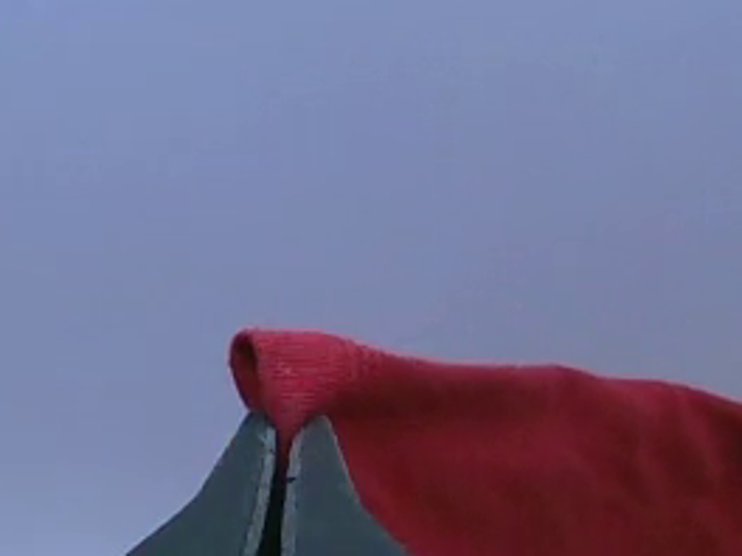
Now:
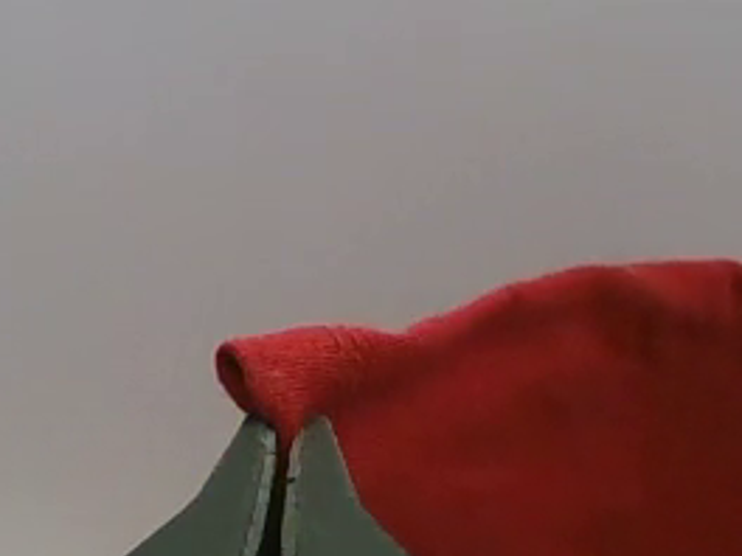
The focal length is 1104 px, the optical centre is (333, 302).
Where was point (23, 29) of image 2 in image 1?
[119, 43]
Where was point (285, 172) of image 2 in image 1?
[397, 168]
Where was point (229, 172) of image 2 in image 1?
[338, 172]
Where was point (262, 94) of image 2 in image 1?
[369, 89]
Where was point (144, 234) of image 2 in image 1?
[255, 239]
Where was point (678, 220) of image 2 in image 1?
out of view
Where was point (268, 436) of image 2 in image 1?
on the gripper
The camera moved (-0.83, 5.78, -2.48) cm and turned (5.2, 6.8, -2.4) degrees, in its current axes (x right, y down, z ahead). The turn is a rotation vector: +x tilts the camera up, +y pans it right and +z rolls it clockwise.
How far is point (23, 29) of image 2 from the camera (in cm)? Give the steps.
Same point in image 1: (119, 43)
Lens distortion: small
Corrected for the turn = (119, 43) rotated by (-5.2, -6.8, 2.4) degrees = (-7, 129)
Parallax in y = 129 - 29 = 100 px
Pixels from centre = 129 - 302 = -173 px
Depth = (focal length * move down - pixels from centre * move ahead) / parallax = (1104 * 5.78 - (-173) * (-2.48)) / 100 = (6381.12 - 429.04) / 100 = 5952.08 / 100 = 59.5 cm
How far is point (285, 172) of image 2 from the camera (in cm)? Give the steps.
Same point in image 1: (397, 168)
Lens distortion: small
Corrected for the turn = (397, 168) rotated by (-5.2, -6.8, 2.4) degrees = (269, 269)
Parallax in y = 269 - 172 = 97 px
Pixels from centre = 269 - 302 = -33 px
Depth = (focal length * move down - pixels from centre * move ahead) / parallax = (1104 * 5.78 - (-33) * (-2.48)) / 97 = (6381.12 - 81.84) / 97 = 6299.28 / 97 = 64.9 cm
